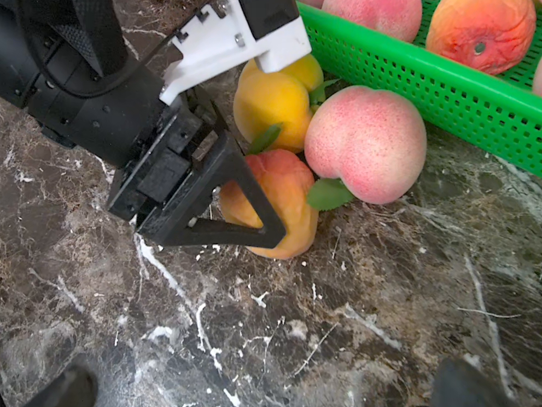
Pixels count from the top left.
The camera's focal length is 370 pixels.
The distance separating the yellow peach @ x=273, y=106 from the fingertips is 20.6 centimeters.
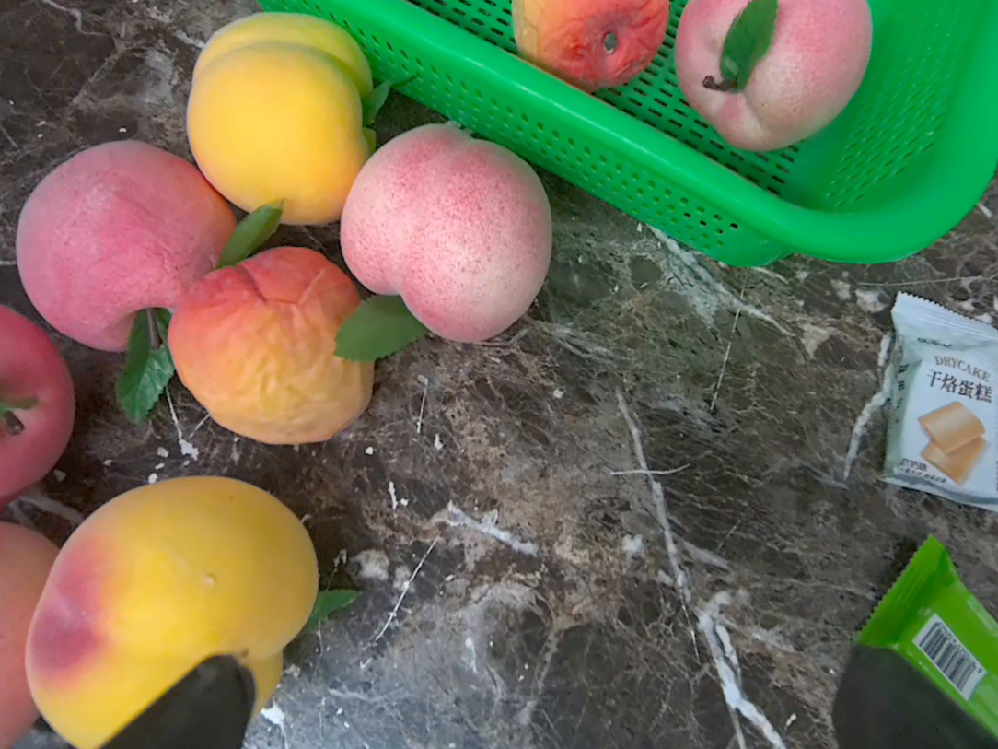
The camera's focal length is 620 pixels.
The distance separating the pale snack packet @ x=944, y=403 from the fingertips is 24.9 centimeters.
